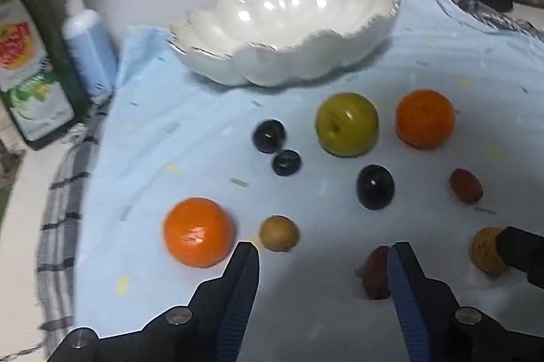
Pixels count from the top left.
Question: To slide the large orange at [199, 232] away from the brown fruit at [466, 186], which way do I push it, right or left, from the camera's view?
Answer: left

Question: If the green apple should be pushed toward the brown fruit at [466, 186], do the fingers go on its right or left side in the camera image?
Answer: left

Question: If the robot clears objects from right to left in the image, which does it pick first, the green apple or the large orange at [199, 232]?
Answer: the green apple

